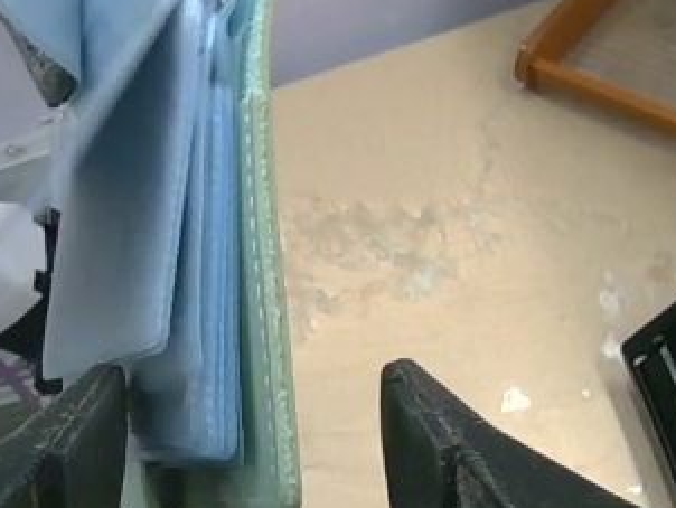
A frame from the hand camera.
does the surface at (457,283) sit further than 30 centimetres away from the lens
Yes.

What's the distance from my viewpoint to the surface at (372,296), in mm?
About 616 millimetres.

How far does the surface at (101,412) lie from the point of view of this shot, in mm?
About 122 millimetres.

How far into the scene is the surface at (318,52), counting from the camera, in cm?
About 77.8 centimetres.

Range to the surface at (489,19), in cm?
About 75.8 centimetres.

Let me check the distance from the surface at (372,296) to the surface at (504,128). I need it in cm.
About 17.0 centimetres.

